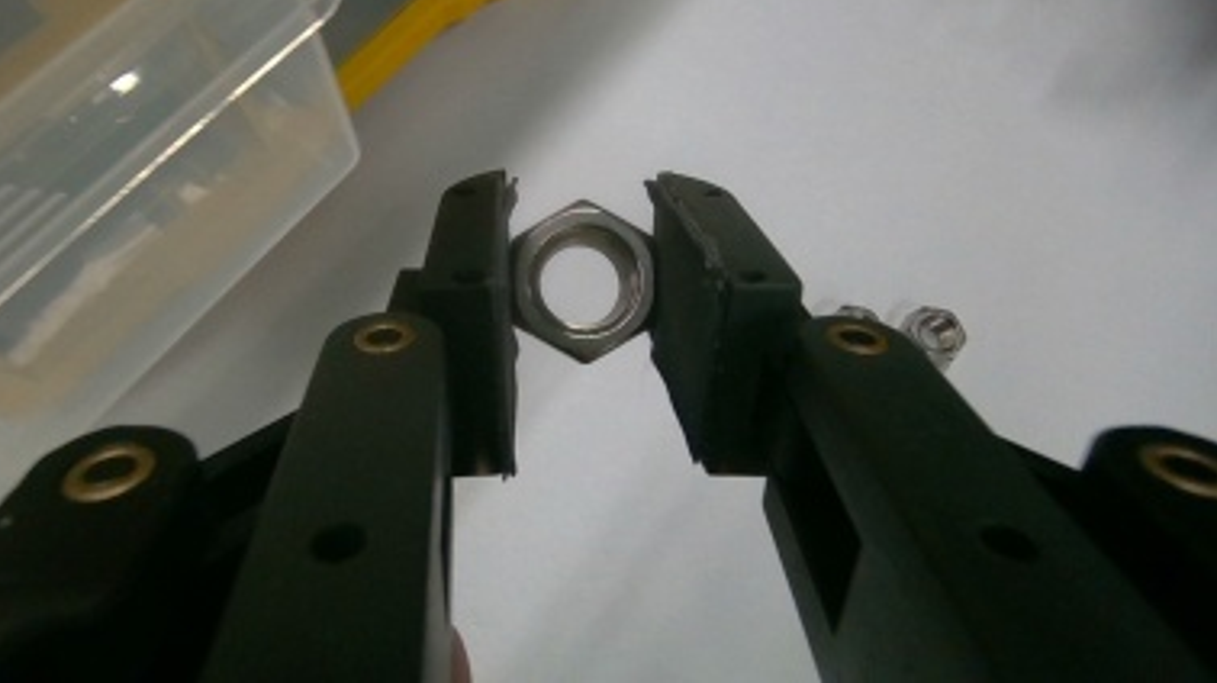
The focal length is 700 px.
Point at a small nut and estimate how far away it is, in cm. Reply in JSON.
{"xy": [932, 327], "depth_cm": 27.3}
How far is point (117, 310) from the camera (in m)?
0.26
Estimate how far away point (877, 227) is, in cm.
30.0
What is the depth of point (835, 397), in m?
0.07
